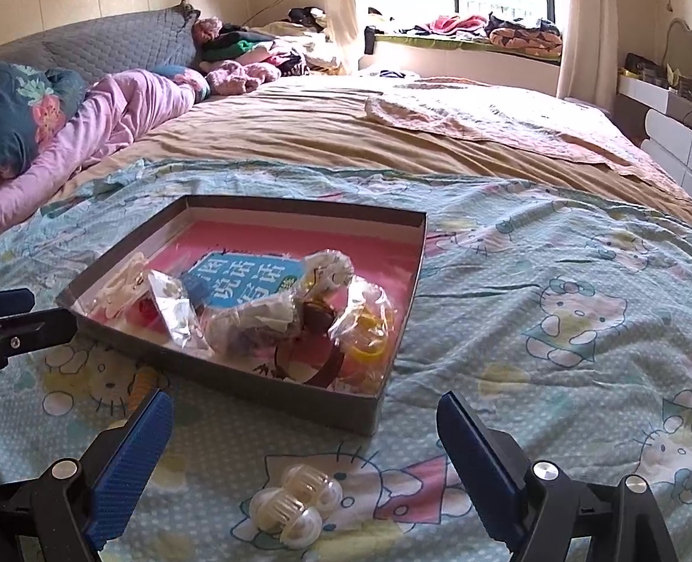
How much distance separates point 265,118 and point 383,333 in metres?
0.862

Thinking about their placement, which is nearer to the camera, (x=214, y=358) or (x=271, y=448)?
(x=271, y=448)

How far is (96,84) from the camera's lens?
0.797m

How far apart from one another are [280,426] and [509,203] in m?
0.401

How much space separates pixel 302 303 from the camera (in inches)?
9.69

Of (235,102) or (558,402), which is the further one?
(235,102)

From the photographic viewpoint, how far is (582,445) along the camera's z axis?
0.181 m

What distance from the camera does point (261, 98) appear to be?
1.221 meters

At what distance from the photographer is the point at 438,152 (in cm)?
60.9

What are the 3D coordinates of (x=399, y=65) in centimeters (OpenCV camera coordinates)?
(45.4, -164.7, 242.4)

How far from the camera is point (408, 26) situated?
7.839ft

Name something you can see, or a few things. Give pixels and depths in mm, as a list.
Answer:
- pearl hair clip (296,504): 150 mm

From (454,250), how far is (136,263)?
1.026 ft

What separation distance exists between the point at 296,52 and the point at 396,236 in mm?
2086

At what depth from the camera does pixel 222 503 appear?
168 mm

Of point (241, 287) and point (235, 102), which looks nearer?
point (241, 287)

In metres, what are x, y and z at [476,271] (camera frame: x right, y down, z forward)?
(0.124, -0.010, 0.331)

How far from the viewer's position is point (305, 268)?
249mm
